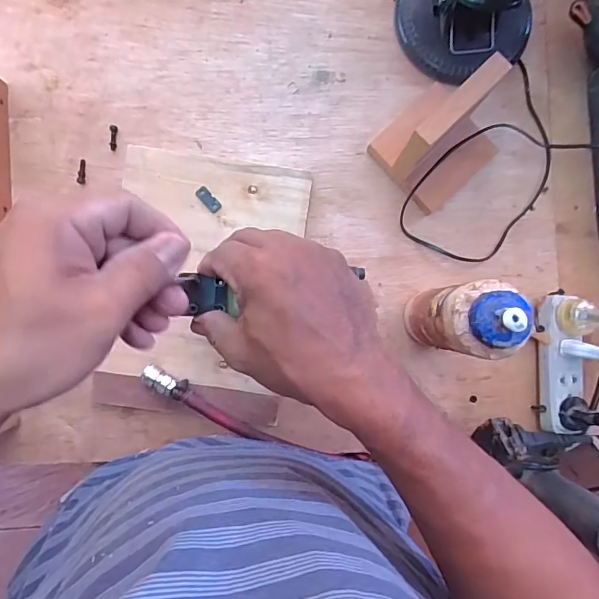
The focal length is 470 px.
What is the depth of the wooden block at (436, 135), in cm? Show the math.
Edge pixels: (392, 180), (511, 65)
Physical span: about 16.8 cm
Apparent span = sqrt((511 - 392)^2 + (180 - 65)^2) = 165 px
Depth = focal length * physical span / apparent span = 470 * 16.8 / 165 = 47.9 cm
